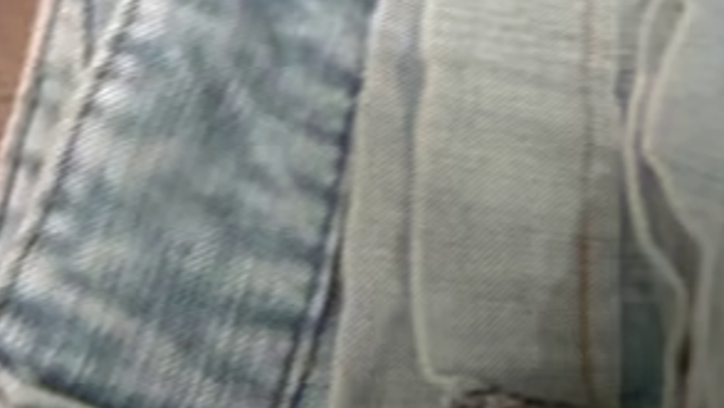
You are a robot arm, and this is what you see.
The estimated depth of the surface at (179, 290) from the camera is 12.5 cm.
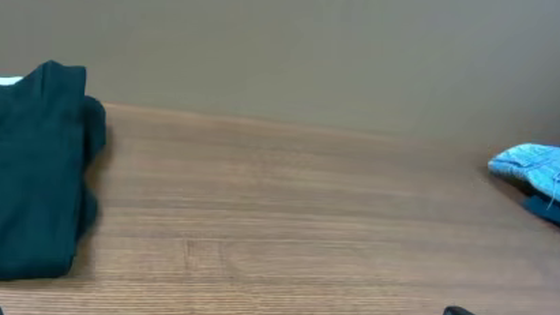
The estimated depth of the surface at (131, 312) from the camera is 29.4 cm.
